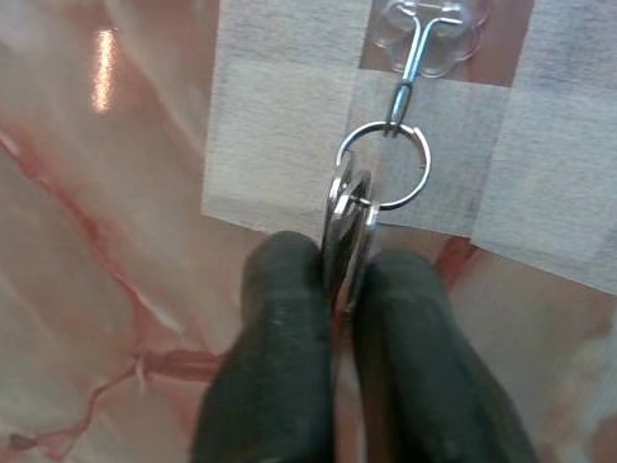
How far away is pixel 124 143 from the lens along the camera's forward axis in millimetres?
138

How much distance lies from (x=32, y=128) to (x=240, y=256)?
0.070 meters

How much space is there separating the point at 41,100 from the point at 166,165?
4.1 centimetres

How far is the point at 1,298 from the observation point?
0.571 feet

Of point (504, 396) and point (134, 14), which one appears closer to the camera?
point (504, 396)

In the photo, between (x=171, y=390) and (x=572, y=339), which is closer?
(x=572, y=339)

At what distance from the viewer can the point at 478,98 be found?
0.362 feet

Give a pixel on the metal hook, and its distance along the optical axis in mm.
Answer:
(417, 39), 109 mm

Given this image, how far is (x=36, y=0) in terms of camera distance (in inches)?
5.13

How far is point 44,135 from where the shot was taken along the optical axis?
5.69 inches

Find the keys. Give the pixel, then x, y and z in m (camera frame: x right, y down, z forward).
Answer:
(347, 235), at (0.008, 0.001, 0.106)

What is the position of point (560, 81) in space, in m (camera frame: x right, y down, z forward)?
(0.051, -0.031, 0.105)

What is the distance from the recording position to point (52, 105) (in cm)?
14.0

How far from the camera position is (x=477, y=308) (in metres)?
0.128

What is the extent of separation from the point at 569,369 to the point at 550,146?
0.057 meters

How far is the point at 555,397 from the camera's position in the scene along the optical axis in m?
0.131

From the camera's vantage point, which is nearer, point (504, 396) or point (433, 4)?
point (504, 396)

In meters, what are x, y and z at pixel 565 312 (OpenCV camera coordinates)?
(0.062, 0.019, 0.122)

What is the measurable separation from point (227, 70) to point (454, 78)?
53 mm

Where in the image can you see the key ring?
(385, 168)
